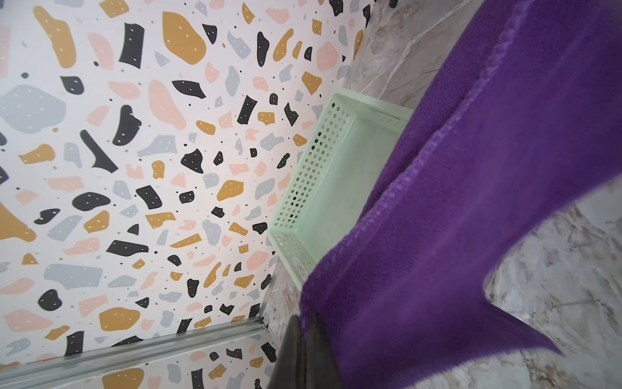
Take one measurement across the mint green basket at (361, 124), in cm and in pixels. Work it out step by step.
Real size: about 33.2 cm
Opposite edges: (286, 268), (374, 99)
Size in pixels = sqrt((374 - 286)^2 + (268 - 99)^2) = 191 px
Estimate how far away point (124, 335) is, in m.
0.462
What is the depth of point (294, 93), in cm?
47.9
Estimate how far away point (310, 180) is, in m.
0.498
